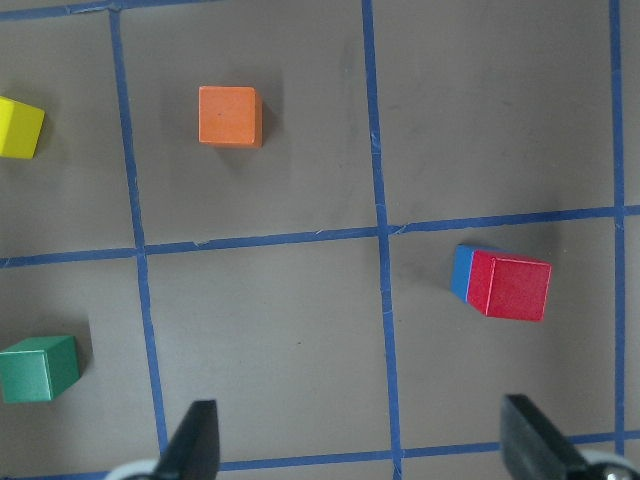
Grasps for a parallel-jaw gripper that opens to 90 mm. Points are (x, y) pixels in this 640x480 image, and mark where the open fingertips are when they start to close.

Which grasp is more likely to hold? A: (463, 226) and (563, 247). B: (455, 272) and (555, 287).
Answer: B

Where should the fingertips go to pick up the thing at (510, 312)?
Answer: [[493, 328], [508, 234]]

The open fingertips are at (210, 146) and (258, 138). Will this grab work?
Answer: No

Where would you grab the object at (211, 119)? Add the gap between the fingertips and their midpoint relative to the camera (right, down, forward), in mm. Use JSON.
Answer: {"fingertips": [[195, 120], [271, 121]], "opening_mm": 71, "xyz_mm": [-83, -112, 436]}

